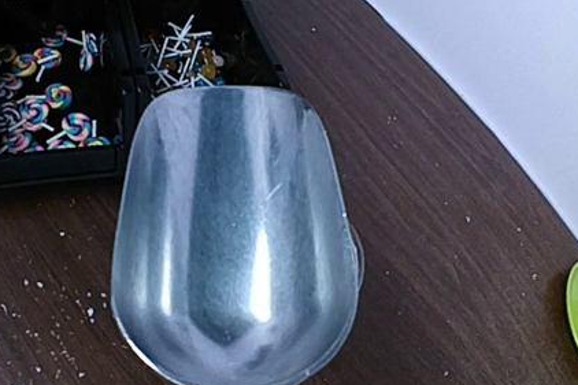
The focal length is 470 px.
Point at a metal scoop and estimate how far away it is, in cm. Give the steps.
Position in the image: (237, 276)
Opposite edges: (112, 293), (358, 293)
Apparent size = 358 − 112 = 246 px
Actual size ≈ 5.7 cm
Depth = focal length × actual size ÷ apparent size = 470 × 5.7 ÷ 246 = 10.9 cm
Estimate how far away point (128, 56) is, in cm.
32.1
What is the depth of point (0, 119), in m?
0.339
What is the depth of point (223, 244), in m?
0.121
